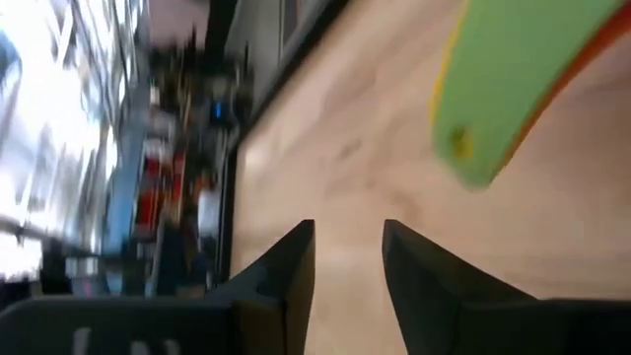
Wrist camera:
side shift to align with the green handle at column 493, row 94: 3.5 centimetres right.
